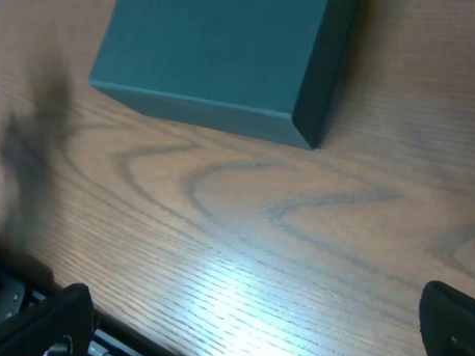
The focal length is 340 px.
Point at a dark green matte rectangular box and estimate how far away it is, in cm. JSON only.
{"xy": [223, 65], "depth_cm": 24.8}
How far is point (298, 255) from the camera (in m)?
0.29
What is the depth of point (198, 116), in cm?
30.2
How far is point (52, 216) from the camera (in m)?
0.41
